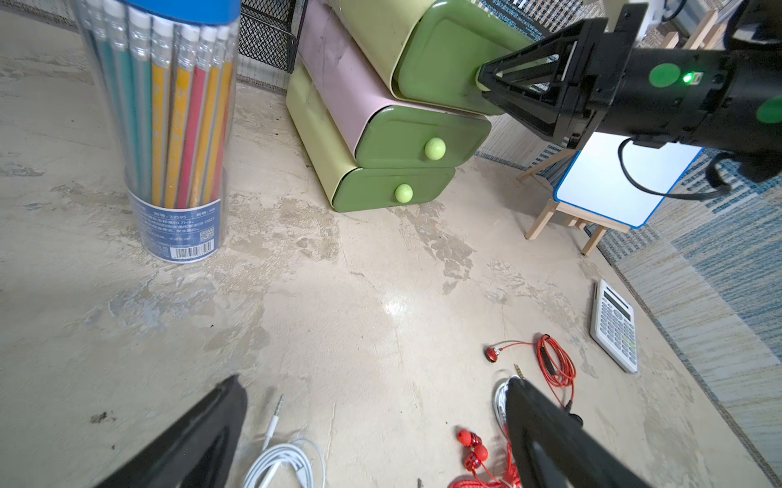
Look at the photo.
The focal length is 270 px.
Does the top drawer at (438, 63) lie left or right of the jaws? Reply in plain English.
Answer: To grasp the top drawer at (438, 63), the jaws have to slide right.
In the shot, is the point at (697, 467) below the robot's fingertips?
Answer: Yes.
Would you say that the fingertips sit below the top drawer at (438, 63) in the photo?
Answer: Yes.
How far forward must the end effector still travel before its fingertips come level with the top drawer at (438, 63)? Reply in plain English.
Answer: The approach-axis offset between the TCP and the top drawer at (438, 63) is 8.6 inches.
